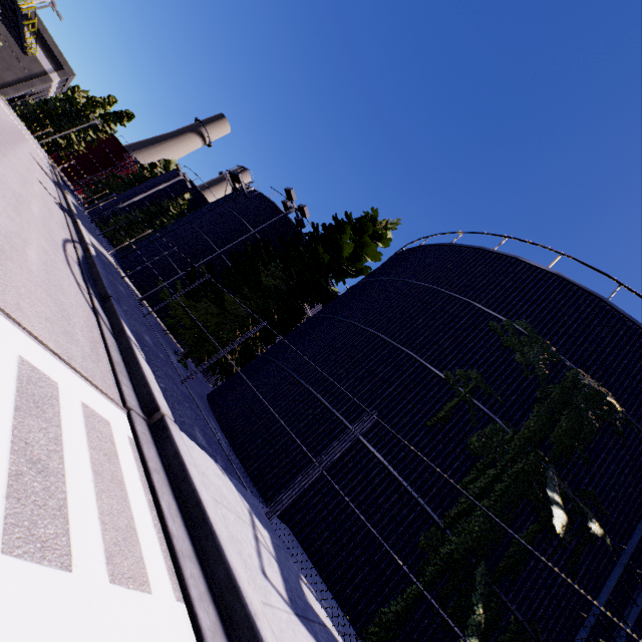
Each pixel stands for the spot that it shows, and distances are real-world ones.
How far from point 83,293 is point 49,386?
4.74 m

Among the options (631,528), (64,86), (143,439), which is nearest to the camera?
(143,439)

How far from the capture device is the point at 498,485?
8.06 metres

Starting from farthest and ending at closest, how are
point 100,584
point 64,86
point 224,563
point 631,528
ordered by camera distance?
1. point 64,86
2. point 631,528
3. point 224,563
4. point 100,584

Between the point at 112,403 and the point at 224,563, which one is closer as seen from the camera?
the point at 224,563

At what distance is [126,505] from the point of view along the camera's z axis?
8.62 feet

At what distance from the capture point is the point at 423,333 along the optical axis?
1088 cm

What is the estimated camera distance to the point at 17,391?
2350 mm

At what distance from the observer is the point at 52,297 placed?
4609mm

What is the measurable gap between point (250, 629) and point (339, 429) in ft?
22.3

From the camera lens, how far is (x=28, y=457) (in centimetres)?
199

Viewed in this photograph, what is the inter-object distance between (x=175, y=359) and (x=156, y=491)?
1040 centimetres

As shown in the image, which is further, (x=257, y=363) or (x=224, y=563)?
(x=257, y=363)

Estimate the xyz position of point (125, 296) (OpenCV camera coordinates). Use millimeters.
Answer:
(-7669, -966, 12617)

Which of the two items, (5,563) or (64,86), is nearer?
(5,563)

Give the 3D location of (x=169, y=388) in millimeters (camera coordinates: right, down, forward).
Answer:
(-3547, 1580, 7492)

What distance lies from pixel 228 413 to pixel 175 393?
3688 millimetres

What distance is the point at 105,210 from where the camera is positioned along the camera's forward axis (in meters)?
38.3

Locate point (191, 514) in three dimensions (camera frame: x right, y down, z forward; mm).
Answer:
(-1338, 1989, 3307)

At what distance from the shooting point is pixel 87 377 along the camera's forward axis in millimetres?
3734

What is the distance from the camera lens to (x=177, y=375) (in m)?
9.91

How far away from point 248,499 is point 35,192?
1213cm

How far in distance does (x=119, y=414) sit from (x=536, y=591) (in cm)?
963
